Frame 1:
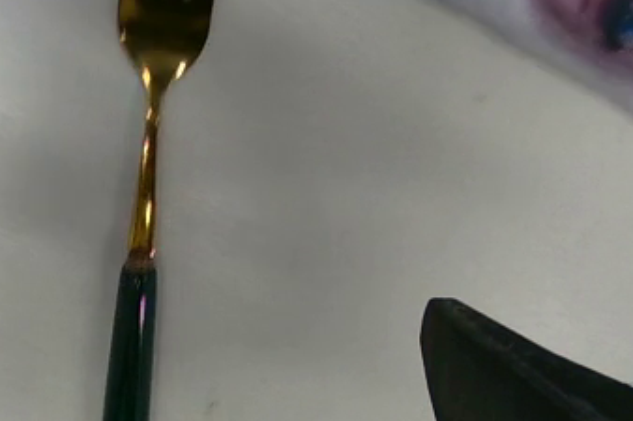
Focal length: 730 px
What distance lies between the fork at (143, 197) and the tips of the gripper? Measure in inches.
about 2.5in
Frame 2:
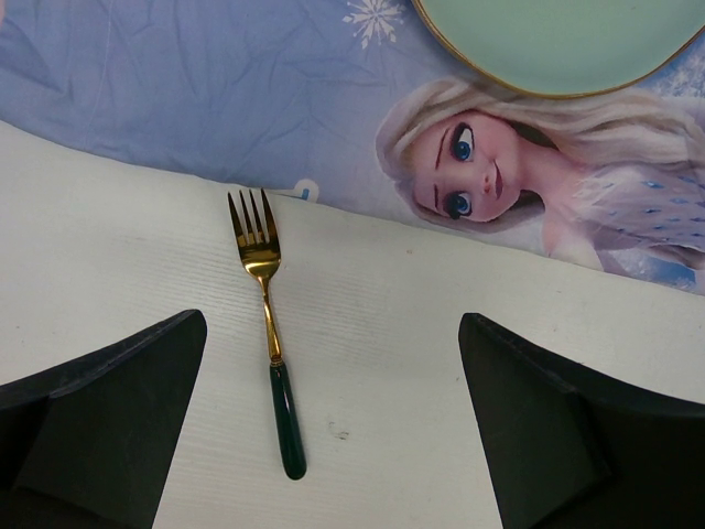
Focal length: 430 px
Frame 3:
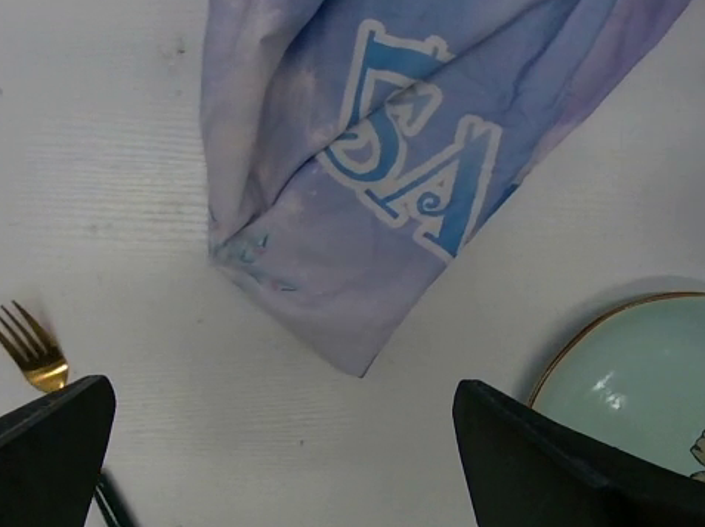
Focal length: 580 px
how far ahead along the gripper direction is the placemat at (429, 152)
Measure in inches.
about 7.7in
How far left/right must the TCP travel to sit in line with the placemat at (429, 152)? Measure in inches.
right 2.9in
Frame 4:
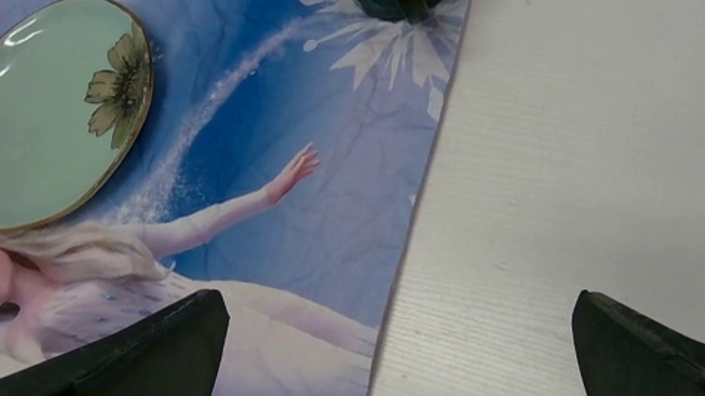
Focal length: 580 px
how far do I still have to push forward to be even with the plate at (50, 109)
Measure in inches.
about 11.4in
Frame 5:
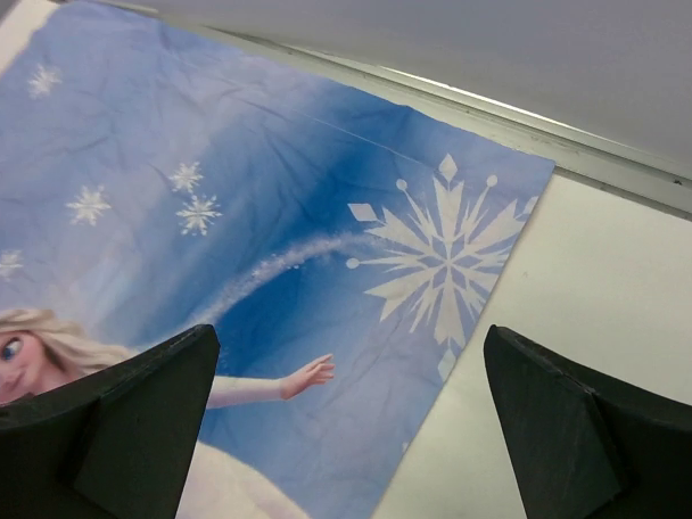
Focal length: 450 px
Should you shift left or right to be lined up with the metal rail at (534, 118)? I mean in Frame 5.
right
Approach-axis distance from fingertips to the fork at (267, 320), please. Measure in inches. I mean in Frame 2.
about 2.4in
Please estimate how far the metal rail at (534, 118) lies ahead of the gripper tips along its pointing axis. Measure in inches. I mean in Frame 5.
about 11.0in
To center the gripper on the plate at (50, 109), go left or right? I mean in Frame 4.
left
